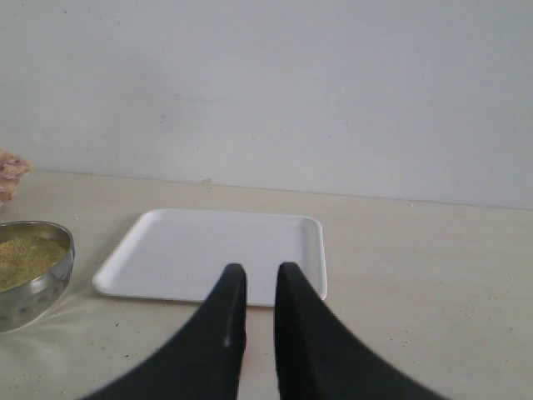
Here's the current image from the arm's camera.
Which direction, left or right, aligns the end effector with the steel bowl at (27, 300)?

left

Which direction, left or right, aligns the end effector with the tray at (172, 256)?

left

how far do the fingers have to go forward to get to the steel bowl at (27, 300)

21.3cm

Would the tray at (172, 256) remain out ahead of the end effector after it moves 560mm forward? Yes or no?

no

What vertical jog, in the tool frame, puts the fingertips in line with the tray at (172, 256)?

down by 19.5cm

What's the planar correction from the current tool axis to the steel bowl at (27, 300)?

left by 21.0cm and down by 15.6cm

